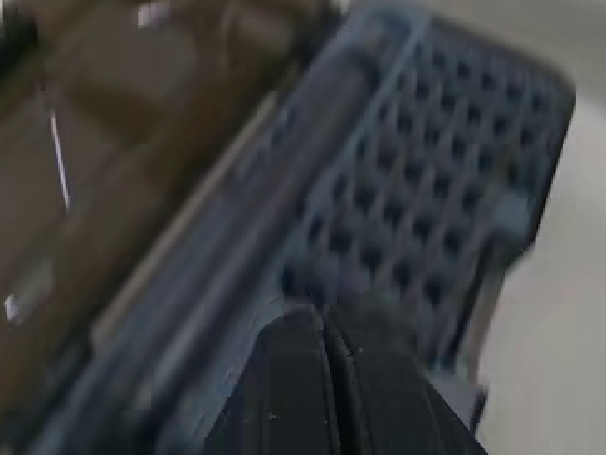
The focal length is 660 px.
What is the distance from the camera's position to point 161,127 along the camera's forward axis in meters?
0.184

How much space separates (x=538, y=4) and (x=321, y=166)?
5.50 inches

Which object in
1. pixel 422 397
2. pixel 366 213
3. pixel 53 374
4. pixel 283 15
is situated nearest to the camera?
pixel 422 397

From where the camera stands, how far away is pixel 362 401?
6.7 centimetres

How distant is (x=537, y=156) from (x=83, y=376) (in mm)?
139

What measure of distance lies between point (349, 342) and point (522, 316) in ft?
0.348

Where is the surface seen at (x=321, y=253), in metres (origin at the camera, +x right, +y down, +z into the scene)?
(0.004, 0.006, 0.159)

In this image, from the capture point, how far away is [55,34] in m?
0.193

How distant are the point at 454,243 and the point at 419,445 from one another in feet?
0.359

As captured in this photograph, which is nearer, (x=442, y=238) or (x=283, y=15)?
(x=442, y=238)

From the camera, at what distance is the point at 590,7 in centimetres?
27.0

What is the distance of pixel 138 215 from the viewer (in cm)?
16.6

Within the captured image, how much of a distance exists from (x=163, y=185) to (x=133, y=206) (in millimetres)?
11

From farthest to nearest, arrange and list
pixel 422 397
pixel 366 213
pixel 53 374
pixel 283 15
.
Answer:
pixel 283 15
pixel 366 213
pixel 53 374
pixel 422 397

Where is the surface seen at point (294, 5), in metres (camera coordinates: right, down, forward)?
(-0.003, -0.072, 0.222)

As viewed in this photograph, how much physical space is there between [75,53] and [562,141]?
14.6cm

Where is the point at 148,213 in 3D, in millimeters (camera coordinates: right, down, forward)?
(-40, -3, 167)

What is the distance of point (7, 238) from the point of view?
0.152m

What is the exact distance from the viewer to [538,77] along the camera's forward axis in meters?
0.219

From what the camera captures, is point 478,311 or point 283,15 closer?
point 478,311

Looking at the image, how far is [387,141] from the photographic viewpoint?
0.612 feet

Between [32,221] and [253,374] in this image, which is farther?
[32,221]

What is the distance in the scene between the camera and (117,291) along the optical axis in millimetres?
152
